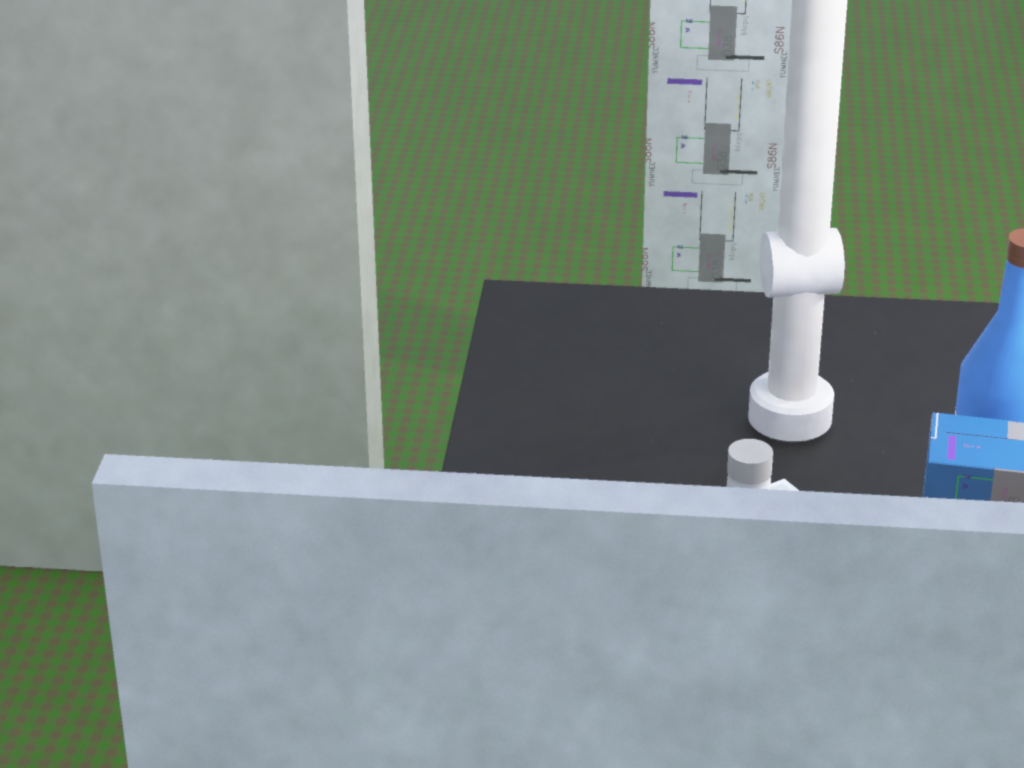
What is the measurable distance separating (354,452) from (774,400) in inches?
35.64

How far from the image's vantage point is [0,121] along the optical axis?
8.340 ft

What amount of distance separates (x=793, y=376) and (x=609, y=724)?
105.3 centimetres

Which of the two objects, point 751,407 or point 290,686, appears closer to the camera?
point 290,686

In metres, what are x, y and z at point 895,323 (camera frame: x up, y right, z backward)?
(0.057, 0.360, -2.113)

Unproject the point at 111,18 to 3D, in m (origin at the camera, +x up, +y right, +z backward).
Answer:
(0.399, -0.437, -2.460)

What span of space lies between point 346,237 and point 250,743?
1.685 m

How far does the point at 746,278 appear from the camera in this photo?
10.008 ft

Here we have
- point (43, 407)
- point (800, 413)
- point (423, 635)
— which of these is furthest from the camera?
point (43, 407)

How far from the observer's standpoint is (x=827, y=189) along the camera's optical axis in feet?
6.020

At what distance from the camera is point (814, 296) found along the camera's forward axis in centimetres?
188.3

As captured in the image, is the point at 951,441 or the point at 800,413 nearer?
the point at 951,441

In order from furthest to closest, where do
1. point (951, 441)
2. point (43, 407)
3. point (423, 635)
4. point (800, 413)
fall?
point (43, 407) > point (800, 413) > point (951, 441) > point (423, 635)

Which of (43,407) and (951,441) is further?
(43,407)

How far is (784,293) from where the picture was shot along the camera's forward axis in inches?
73.83

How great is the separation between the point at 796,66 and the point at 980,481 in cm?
39.4

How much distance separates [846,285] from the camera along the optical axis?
3490mm

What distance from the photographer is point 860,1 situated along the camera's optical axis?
4431mm

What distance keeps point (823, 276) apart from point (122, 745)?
1141 mm

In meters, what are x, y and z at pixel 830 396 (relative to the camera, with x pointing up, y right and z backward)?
(-0.011, 0.275, -1.945)

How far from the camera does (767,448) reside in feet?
5.007

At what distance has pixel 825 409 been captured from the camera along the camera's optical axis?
1936 mm

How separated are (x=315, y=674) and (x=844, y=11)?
1.009 meters
